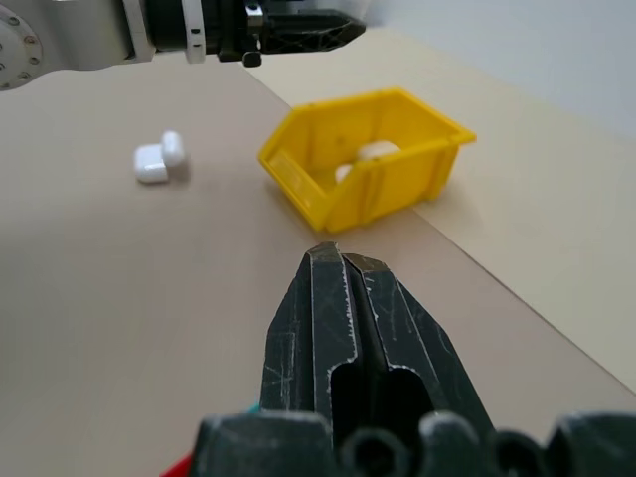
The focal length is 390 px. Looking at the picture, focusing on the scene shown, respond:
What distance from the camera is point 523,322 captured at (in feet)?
0.98

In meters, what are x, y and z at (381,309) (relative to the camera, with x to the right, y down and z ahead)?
(0.012, 0.012, 0.067)

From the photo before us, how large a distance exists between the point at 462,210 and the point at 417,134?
0.09 m

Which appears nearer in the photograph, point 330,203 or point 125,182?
point 330,203

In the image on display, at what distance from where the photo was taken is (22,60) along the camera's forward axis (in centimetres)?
22.5

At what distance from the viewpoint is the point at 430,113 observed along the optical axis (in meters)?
0.38

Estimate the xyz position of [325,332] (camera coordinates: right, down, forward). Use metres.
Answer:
(0.002, 0.015, 0.062)

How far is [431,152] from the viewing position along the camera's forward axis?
34.1 centimetres

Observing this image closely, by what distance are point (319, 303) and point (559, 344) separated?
294 millimetres

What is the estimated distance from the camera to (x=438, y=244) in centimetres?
35.5

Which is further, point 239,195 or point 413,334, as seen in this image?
point 239,195

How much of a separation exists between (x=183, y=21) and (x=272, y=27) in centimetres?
5.8

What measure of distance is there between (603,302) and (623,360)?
0.183 feet

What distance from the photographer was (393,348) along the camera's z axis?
0.200 ft

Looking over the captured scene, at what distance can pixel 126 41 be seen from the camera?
24.6cm

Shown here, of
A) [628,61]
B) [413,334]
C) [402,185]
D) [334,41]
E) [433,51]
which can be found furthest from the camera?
[433,51]

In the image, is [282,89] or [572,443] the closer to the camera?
[572,443]

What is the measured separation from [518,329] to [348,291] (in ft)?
0.91

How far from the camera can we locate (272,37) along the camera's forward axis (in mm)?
265

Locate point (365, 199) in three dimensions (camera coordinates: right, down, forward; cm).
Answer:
(4.5, -3.3, 33.2)

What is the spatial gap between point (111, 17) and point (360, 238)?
0.24m

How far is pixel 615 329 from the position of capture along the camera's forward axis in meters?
0.30

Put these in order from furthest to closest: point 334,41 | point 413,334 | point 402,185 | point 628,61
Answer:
point 628,61 > point 402,185 > point 334,41 > point 413,334
